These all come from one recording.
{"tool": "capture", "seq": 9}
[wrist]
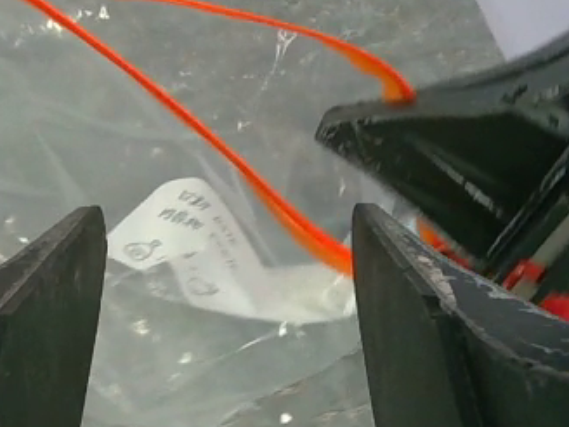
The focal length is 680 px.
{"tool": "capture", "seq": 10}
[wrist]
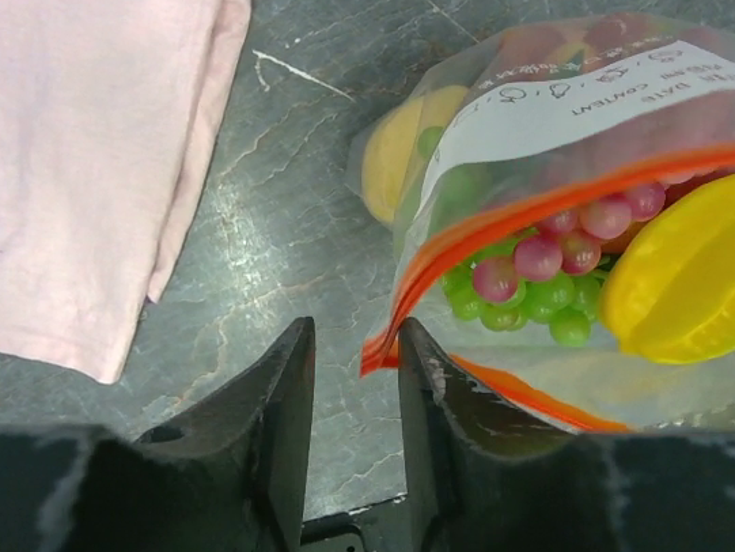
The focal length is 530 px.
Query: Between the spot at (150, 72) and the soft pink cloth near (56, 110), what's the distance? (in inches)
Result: 2.3in
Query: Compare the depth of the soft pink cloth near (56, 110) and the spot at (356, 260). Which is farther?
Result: the spot at (356, 260)
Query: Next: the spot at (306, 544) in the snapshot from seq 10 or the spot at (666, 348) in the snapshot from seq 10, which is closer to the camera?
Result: the spot at (666, 348) in the snapshot from seq 10
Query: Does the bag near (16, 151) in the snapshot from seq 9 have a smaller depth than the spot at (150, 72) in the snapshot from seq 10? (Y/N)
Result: N
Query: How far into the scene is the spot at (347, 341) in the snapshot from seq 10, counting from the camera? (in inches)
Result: 14.7in
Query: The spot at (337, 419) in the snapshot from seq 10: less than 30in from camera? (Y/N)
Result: Y
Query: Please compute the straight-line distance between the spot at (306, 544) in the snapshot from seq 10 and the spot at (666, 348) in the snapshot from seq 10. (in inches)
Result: 12.1in
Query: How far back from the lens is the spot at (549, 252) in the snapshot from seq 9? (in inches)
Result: 8.8in
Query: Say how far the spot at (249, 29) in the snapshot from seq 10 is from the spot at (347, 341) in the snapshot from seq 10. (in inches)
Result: 8.4in
